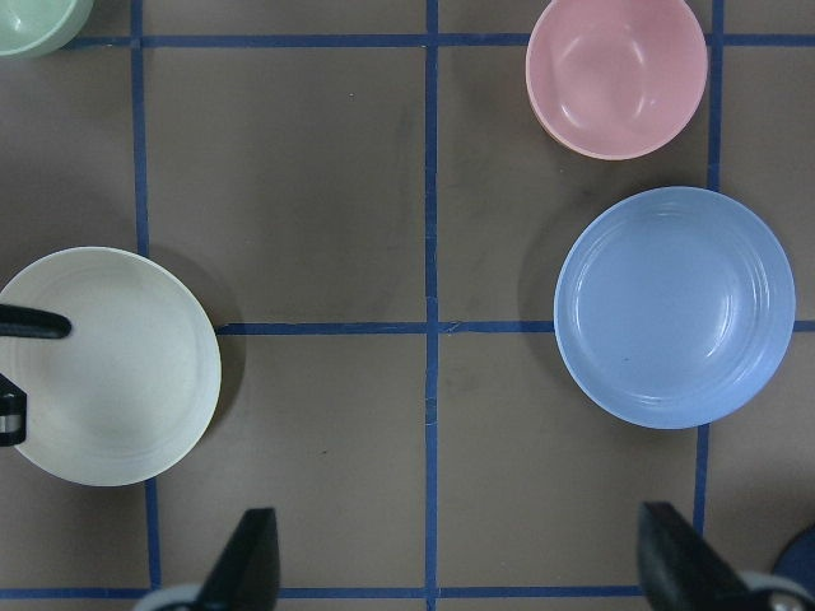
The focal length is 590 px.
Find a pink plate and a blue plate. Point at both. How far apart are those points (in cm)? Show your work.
Pink plate: at (615, 66), depth: about 48.6 cm
Blue plate: at (675, 293), depth: about 50.7 cm
Difference in the image plane: about 19.5 cm
Depth difference = 50.7 - 48.6 = 2.1 cm
Distance = sqrt(difference in the image plane^2 + depth difference^2) = sqrt(19.5^2 + 2.1^2) = 19.6 cm
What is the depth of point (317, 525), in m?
0.527
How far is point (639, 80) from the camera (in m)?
0.484
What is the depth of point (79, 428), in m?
0.510
